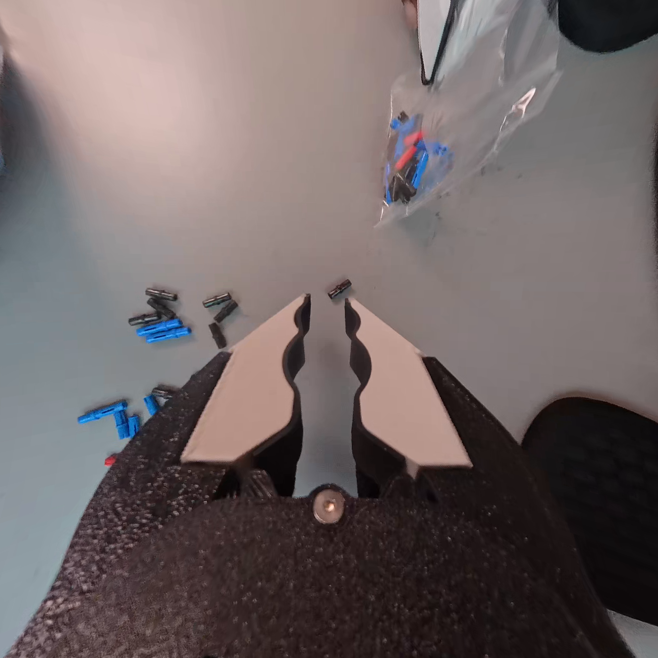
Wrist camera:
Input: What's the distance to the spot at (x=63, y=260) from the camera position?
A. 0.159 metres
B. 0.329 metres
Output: A. 0.159 metres
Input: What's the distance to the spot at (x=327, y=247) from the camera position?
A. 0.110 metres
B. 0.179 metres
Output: B. 0.179 metres
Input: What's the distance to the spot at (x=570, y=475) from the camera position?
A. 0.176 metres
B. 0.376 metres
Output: A. 0.176 metres
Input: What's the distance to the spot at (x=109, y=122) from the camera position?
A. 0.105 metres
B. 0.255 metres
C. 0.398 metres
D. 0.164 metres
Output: D. 0.164 metres
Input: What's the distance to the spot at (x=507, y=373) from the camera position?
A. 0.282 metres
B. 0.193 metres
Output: B. 0.193 metres
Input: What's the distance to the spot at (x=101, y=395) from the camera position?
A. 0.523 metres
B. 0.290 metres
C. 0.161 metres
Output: C. 0.161 metres
